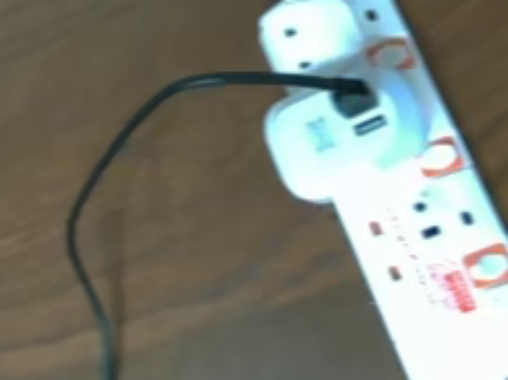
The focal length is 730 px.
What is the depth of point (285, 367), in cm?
37.3
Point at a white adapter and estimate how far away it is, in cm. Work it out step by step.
Location: (372, 157)
Edges: (374, 295), (505, 231)
Apparent size = √((505 − 374)² + (295 − 231)²) = 146 px
Real size ≈ 6.7 cm
Depth = focal length × real size ÷ apparent size = 730 × 6.7 ÷ 146 = 33.5 cm
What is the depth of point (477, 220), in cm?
33.7
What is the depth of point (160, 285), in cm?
40.3
